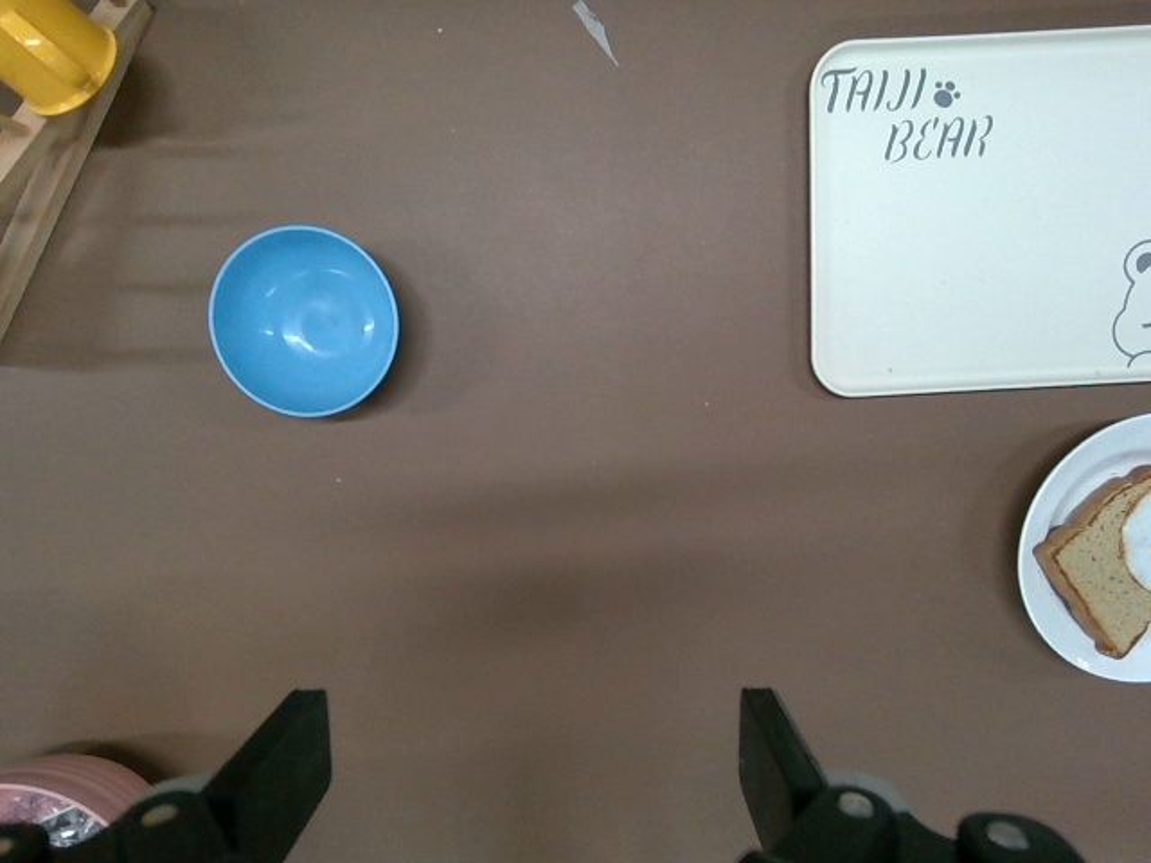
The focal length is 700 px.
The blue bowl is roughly 13.1cm across.
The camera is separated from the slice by 54.0cm.
